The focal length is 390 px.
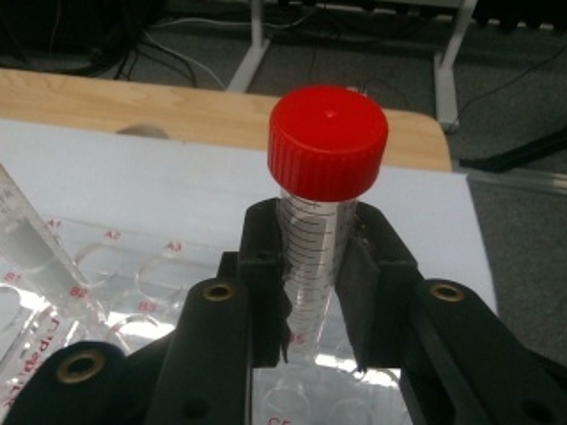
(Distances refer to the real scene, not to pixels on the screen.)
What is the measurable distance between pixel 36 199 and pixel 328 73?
1.408 metres

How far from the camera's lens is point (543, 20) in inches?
67.71

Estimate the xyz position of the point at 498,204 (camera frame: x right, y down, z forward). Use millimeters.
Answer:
(614, -23, 1113)

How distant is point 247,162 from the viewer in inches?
10.60

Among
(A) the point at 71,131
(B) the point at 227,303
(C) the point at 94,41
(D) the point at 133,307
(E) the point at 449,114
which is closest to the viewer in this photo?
(B) the point at 227,303

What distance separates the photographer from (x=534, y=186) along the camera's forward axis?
113.6 cm

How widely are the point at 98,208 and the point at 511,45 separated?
6.488 ft

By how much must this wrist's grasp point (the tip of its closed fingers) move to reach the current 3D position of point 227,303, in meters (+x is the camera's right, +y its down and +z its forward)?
(-0.015, 0.009, -0.046)

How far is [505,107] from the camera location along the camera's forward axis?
4.561 ft

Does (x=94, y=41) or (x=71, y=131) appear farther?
(x=94, y=41)

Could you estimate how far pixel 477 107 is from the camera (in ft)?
4.551

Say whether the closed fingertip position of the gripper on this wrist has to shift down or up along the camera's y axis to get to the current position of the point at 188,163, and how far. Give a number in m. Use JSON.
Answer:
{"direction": "up", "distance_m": 0.040}

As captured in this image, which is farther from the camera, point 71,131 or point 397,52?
point 397,52

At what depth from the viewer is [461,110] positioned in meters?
1.369

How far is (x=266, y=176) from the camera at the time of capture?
26.1 centimetres

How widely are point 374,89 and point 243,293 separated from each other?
1.480 m

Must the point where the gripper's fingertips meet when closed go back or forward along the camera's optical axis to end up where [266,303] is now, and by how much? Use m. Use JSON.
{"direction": "back", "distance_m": 0.038}

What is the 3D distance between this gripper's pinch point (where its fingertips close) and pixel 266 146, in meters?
0.206

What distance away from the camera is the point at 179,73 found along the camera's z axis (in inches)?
58.94

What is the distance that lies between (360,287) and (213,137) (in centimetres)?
25.9

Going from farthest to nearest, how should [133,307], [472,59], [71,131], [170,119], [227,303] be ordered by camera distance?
1. [472,59]
2. [170,119]
3. [71,131]
4. [133,307]
5. [227,303]

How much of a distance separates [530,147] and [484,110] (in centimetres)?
36.5

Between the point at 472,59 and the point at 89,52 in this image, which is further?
the point at 472,59

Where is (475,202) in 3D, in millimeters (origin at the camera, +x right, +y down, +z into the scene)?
(549, -28, 1115)

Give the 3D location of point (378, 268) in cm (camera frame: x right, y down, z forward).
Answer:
(1.8, 1.0, 7.2)

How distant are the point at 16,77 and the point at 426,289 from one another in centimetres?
44.0

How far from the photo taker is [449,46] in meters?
1.399
